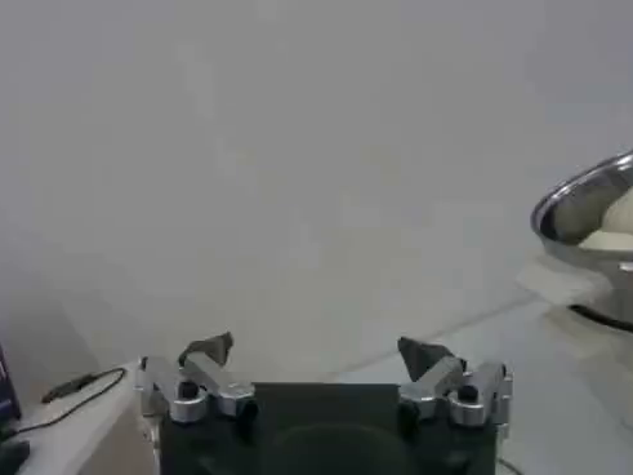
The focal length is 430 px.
<question>Find the real distance, not the image one, between the point at (449, 69) and the point at (67, 278). I need it in cm.</question>
<answer>74.3 cm</answer>
<question>how far apart the point at (315, 271) and the point at (49, 340)
I need it in cm.</question>
<answer>53.6 cm</answer>
<question>Please tell me the depth of the point at (325, 111) as seen from the camera. I need it in cm.</question>
<answer>66.5 cm</answer>
<question>Compared with the point at (315, 271), is the point at (449, 69) farther from the camera? Write 1 for yes and 0 for no.</question>
<answer>0</answer>
<question>The point at (325, 111) is how far from the point at (101, 53)? I need it in cm.</question>
<answer>36.6 cm</answer>
